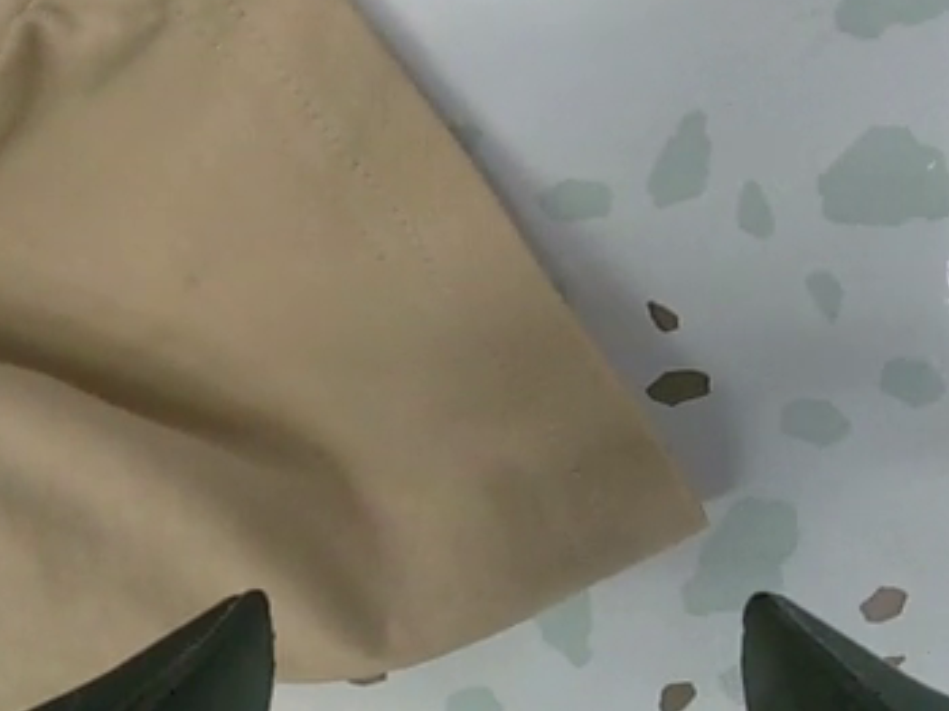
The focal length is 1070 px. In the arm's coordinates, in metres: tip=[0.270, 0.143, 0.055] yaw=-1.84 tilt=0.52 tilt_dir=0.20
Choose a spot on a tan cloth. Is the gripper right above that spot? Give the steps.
Tan cloth: at (123, 327)
Spot straight below the gripper: (558, 519)
Gap right in the picture ≈ -0.086 m
Gap up in the picture ≈ 0.025 m
Picture right, in the arm's axes = (cos(yaw), sin(yaw)) = (cos(-1.84), sin(-1.84)) = (-0.266, -0.964)
Picture up, in the arm's axes = (-sin(yaw), cos(yaw)) = (0.964, -0.266)
Move = gap right · picture right + gap up · picture up = -0.086 · (-0.266, -0.964) + 0.025 · (0.964, -0.266) = (0.047, 0.076) m
New position = tip + move = (0.270, 0.143) + (0.047, 0.076) = (0.317, 0.219) m
Distance to move = √(0.047² + 0.076²) = 0.089 m
Lined up (within 0.02 m)? 0.089 ≥ 0.02, so no
